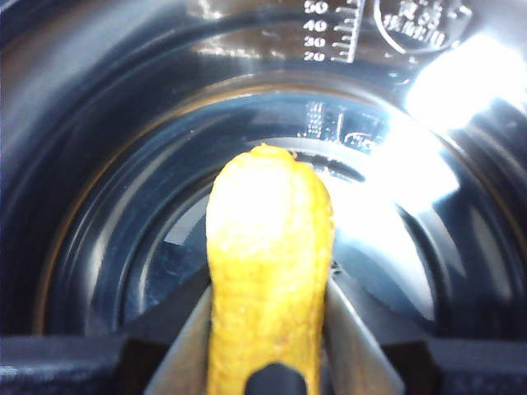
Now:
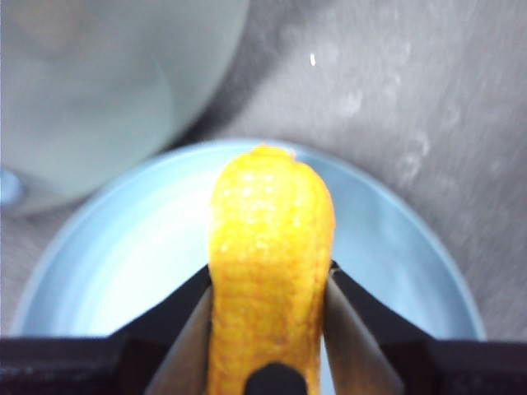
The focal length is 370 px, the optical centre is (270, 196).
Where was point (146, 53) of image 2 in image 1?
out of view
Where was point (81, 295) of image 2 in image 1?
out of view
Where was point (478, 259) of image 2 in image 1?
out of view
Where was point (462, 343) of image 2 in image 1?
on the gripper
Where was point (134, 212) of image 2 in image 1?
out of view
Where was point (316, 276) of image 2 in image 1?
moved
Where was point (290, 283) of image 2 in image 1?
moved
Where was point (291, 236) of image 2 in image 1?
moved
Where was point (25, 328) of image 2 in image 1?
out of view
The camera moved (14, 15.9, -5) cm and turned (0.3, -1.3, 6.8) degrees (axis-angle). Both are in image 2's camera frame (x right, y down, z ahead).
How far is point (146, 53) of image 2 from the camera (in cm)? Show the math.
Same point in image 1: out of view, so can't triangulate
Depth by eye ≈ 13.6 cm
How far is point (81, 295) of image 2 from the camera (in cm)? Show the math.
Same point in image 1: out of view, so can't triangulate
Depth by eye ≈ 18.6 cm
